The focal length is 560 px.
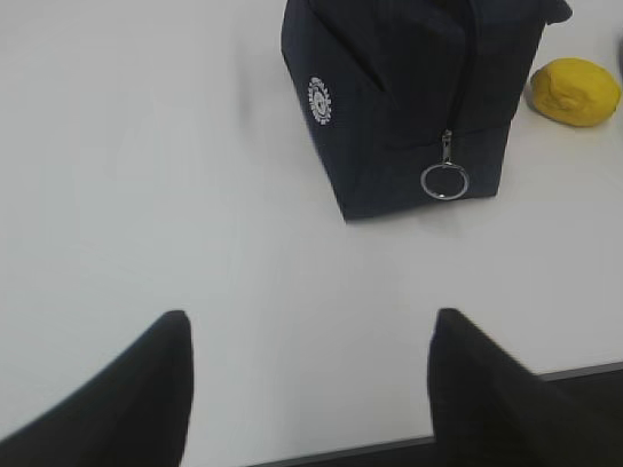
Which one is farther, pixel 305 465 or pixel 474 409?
pixel 305 465

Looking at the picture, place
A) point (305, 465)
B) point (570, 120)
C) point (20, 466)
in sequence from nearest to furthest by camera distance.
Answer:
point (20, 466) → point (305, 465) → point (570, 120)

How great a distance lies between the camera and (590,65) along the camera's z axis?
0.47m

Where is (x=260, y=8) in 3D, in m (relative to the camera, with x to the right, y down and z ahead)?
(-0.052, -0.231, 0.567)

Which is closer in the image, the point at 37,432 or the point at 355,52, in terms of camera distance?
the point at 37,432

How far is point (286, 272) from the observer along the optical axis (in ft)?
1.32

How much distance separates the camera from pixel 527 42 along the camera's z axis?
1.055ft

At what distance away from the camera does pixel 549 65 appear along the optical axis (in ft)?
1.57

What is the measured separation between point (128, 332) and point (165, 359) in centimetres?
29.6

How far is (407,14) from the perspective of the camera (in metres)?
0.30

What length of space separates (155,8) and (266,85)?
16.4cm

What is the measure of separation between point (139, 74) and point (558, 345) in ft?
1.34

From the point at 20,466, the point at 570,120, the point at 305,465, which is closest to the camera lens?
the point at 20,466

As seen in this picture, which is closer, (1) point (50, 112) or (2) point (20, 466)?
(2) point (20, 466)

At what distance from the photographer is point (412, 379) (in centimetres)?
36.2

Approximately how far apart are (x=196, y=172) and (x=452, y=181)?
0.20 metres

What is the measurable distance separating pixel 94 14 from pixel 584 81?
0.46 metres

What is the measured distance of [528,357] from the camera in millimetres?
371

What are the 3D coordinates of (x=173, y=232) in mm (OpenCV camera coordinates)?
(-103, 0, 420)

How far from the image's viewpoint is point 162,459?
101 millimetres

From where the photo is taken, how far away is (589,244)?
1.371ft

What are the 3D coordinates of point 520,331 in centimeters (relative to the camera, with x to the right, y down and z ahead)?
(13.7, 6.4, 38.1)

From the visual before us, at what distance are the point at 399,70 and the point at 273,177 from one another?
16.4 centimetres
